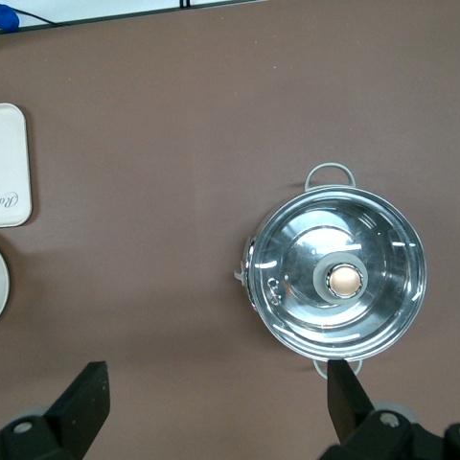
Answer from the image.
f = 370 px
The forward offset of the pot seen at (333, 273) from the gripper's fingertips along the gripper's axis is 30.6 cm.
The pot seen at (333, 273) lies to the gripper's right.
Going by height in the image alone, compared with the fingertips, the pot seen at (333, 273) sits higher.
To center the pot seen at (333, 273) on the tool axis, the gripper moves 12.8 cm to the right and 3.0 cm down.
